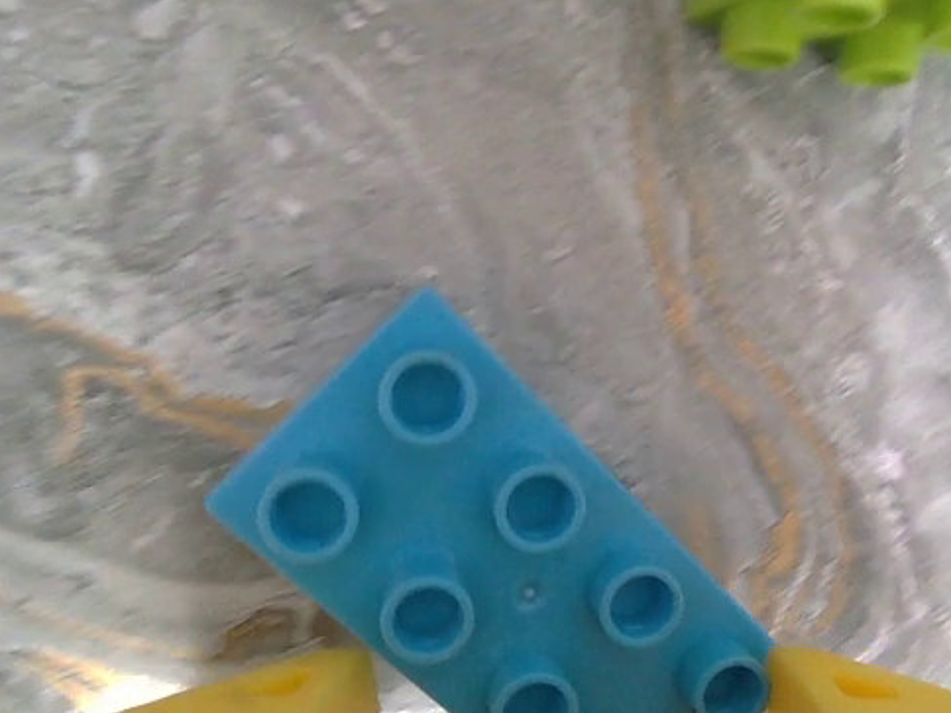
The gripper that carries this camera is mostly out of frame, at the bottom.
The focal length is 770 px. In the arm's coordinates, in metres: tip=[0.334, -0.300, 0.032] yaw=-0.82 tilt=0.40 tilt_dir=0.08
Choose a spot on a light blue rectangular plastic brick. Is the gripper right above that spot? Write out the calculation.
Light blue rectangular plastic brick: at (509, 558)
Spot straight below the gripper: (568, 691)
Offset right in the picture: about -0.008 m
Offset up in the picture: about 0.020 m
Picture right, in the arm's axes = (cos(yaw), sin(yaw)) = (cos(-0.82), sin(-0.82)) = (0.682, -0.731)
Picture up, in the arm's axes = (-sin(yaw), cos(yaw)) = (0.731, 0.682)
Move = offset right * picture right + offset up * picture up = -0.008 * (0.682, -0.731) + 0.020 * (0.731, 0.682) = (0.009, 0.019) m
Target = tip + move = (0.334, -0.300) + (0.009, 0.019) = (0.343, -0.281) m
Distance to move = sqrt(0.009^2 + 0.019^2) = 0.021 m
Lined up (within 0.02 m)? 0.021 >= 0.02, so no
